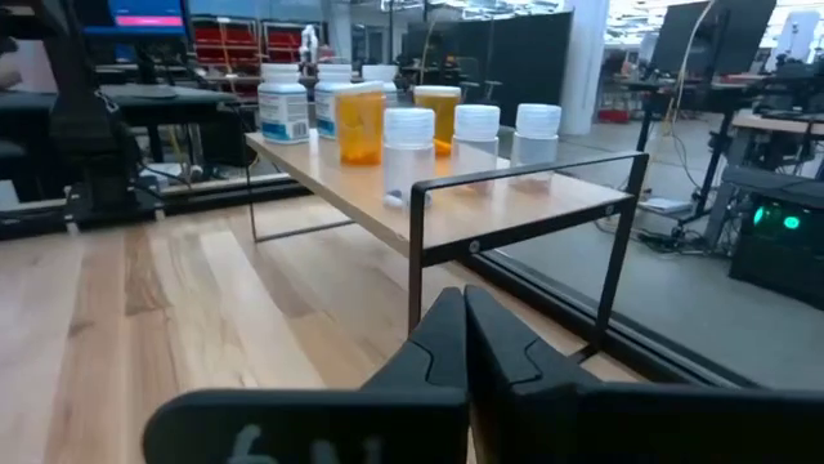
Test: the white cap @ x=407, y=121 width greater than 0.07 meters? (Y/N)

N.

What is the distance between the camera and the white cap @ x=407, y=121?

0.261 meters.

